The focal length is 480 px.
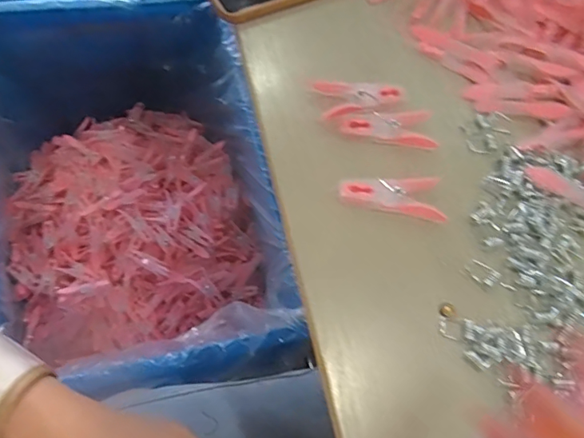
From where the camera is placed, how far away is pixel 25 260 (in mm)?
829

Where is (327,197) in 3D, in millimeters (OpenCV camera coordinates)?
(27, -16, 353)

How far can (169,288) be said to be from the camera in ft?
2.627

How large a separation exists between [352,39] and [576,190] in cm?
22.6

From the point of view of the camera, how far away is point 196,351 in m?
0.618

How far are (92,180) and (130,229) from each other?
12.7 cm

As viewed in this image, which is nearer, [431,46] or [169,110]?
[431,46]

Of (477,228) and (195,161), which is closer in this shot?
(477,228)

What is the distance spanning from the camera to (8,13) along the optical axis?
809 mm

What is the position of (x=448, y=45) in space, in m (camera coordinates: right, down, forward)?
(0.143, -0.159, 0.434)

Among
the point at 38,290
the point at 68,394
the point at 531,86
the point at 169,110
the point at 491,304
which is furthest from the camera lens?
the point at 169,110

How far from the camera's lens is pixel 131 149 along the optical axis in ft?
3.032

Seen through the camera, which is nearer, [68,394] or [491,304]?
[68,394]

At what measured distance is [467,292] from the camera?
0.335 meters

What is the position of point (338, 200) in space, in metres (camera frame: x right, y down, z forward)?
(0.034, -0.014, 0.353)

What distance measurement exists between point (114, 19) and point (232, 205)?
1.330ft

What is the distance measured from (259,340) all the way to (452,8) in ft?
1.460

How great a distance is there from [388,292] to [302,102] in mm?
162

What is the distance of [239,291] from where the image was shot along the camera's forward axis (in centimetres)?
84.9

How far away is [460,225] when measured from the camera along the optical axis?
1.183 feet

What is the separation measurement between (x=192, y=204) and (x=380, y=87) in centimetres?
53.8

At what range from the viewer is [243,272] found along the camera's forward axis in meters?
0.855

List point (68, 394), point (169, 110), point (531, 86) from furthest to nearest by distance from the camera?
point (169, 110) > point (531, 86) > point (68, 394)
